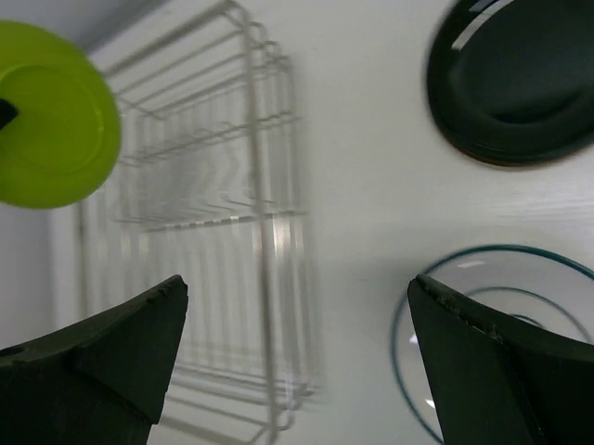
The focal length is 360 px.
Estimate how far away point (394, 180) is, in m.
0.34
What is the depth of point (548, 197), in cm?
27.1
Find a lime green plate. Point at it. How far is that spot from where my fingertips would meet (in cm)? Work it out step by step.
Where the fingertips would meet: pixel (292, 282), depth ≈ 14.9 cm
Lime green plate: pixel (60, 143), depth ≈ 29.3 cm
Forward = object depth − fingertip depth = 29.3 − 14.9 = 14.4 cm
Right of the fingertips ≈ -19.0 cm
Down from the fingertips ≈ -9.0 cm
Straight-line distance = √(forward² + right² + down²) = √(14.4² + (-19.0)² + (-9.0)²) = 25.5 cm
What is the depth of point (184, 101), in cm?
49.7
